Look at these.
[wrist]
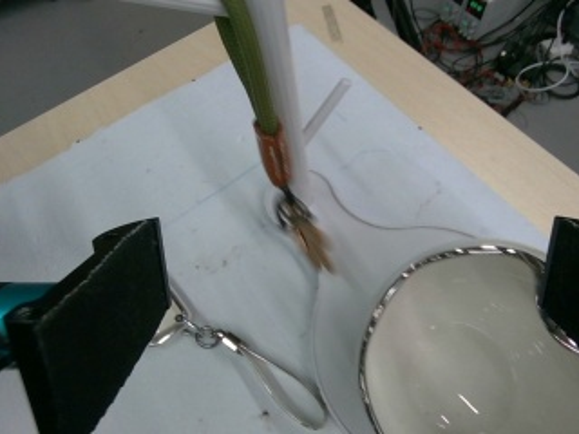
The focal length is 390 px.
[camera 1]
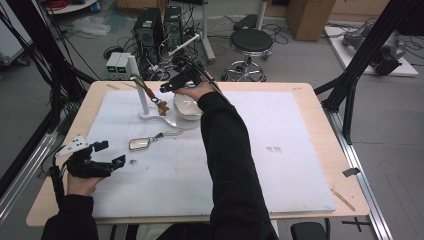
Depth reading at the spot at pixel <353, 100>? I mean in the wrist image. 37.6 centimeters from the camera.
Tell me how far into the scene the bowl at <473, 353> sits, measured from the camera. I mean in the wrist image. Its depth is about 24.9 centimeters.
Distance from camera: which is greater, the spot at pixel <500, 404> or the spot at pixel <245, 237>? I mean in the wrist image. The spot at pixel <245, 237> is the farther one.
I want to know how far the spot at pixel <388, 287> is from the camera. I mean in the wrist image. Estimated at 20.1 centimeters.
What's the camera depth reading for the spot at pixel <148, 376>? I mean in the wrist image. Looks like 28.3 centimeters.
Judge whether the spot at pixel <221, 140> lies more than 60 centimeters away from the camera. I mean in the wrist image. No.
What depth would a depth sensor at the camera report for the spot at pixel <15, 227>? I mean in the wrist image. Roughly 35.5 centimeters.
